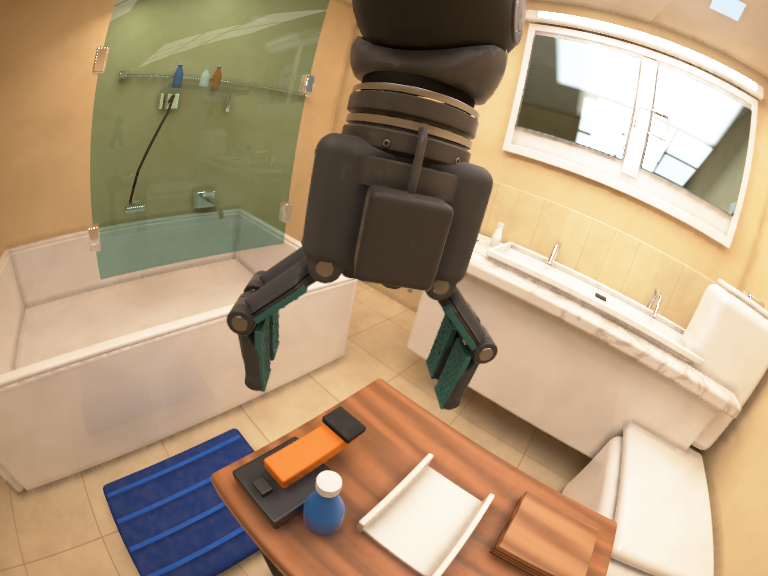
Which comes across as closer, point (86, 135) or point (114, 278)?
point (86, 135)

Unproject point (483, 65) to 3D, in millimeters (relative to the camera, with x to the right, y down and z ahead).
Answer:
(40, -90, 98)

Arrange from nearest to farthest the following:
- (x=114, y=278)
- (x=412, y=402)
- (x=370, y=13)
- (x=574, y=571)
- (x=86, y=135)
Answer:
(x=370, y=13) < (x=574, y=571) < (x=412, y=402) < (x=86, y=135) < (x=114, y=278)

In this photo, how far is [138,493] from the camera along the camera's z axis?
2.320 feet

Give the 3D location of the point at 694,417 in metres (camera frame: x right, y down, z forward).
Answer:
(1.316, 0.549, 0.746)

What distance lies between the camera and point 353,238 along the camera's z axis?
132 mm

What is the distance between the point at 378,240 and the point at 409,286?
0.075ft

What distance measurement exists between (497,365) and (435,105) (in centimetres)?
141.3

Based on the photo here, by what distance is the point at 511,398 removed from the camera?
1331 millimetres

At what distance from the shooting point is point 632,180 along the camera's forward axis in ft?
4.36

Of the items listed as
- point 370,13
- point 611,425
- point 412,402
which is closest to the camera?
point 370,13

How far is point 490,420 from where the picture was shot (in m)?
1.62

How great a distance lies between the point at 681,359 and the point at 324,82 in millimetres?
3260

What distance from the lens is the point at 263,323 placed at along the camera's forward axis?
15.9cm

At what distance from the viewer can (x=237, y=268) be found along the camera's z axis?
2365 millimetres

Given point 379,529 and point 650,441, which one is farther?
point 650,441

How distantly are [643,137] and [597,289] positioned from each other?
99.3 centimetres

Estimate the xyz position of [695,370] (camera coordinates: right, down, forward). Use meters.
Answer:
(1.264, 0.335, 0.763)

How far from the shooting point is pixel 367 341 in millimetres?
2103

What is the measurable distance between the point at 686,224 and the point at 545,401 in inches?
54.51

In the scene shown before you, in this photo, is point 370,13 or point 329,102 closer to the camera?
point 370,13

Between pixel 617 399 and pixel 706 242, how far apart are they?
3.914 feet

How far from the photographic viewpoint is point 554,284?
3.740 feet
